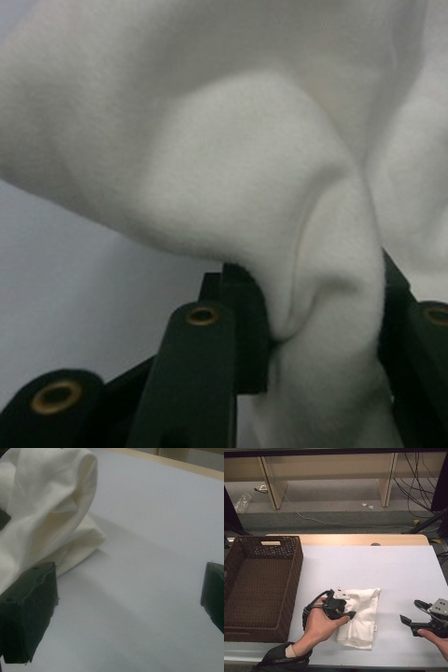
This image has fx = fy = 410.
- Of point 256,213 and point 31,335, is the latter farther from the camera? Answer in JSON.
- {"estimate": true}
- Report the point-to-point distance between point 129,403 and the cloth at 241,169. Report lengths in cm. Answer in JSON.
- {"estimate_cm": 4.3}
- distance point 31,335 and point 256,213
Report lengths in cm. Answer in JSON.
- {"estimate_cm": 11.2}
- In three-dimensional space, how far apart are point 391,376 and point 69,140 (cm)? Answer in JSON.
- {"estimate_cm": 7.2}
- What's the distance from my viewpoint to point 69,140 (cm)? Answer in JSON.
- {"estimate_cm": 7.1}
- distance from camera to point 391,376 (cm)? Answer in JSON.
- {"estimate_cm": 7.4}
